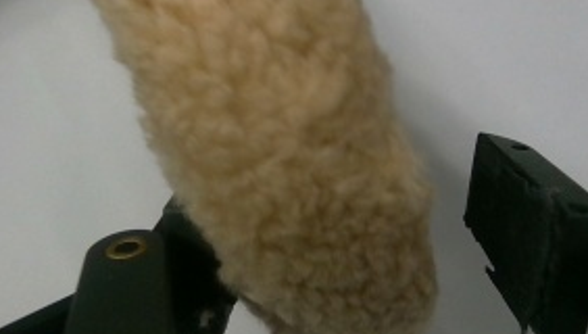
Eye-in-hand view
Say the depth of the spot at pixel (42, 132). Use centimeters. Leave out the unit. 20.4
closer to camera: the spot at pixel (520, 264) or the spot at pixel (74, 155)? spot at pixel (520, 264)
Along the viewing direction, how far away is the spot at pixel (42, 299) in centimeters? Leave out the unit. 16.8
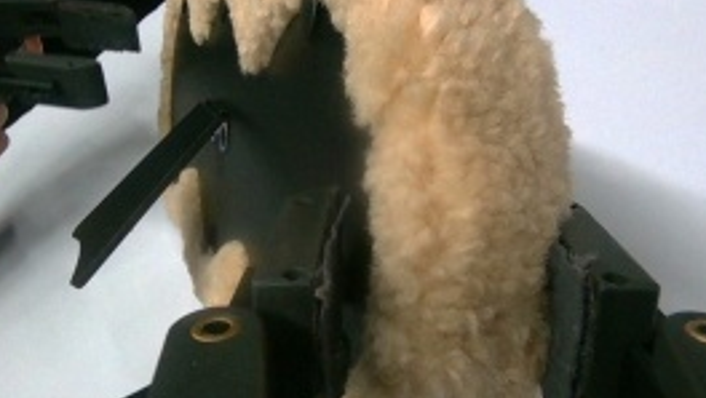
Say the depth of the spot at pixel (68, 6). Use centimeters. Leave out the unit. 30.9
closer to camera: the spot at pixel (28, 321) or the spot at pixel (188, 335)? spot at pixel (188, 335)
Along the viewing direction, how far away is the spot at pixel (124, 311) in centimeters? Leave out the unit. 28.6
